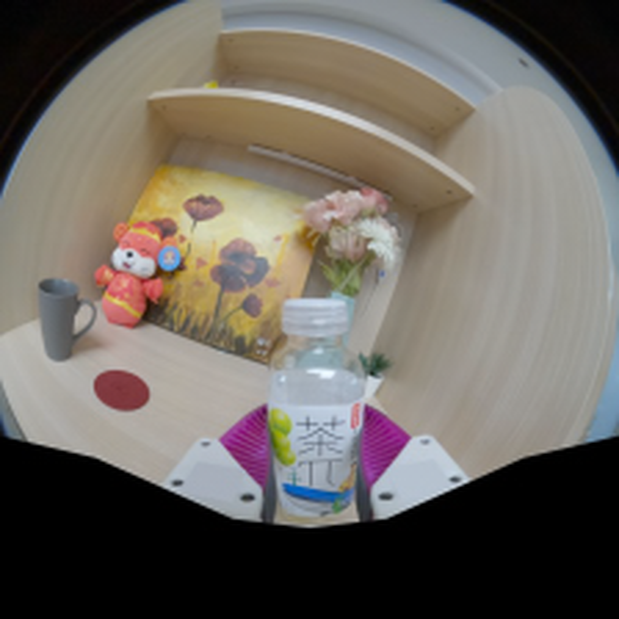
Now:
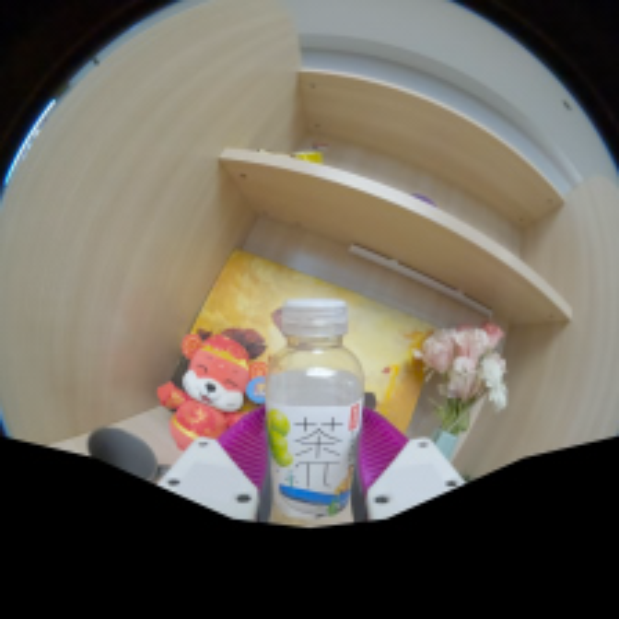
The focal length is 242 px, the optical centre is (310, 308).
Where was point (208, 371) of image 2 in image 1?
[130, 244]
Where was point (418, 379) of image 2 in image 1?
[309, 247]
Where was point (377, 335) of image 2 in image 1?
[269, 210]
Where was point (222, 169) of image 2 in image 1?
[150, 107]
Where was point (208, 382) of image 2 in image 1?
[128, 251]
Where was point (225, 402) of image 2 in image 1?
[140, 266]
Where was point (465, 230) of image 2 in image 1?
[322, 109]
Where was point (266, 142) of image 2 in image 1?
[188, 83]
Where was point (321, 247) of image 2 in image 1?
[228, 152]
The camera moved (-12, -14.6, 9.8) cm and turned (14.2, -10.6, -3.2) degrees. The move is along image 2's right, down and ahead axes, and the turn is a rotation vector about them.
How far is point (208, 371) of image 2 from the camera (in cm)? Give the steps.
Same point in image 1: (130, 244)
Lens distortion: too large to triangulate
Depth by eye ≈ 36.1 cm
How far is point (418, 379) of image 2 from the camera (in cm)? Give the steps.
Same point in image 1: (309, 247)
Lens distortion: too large to triangulate
Depth by eye ≈ 44.7 cm
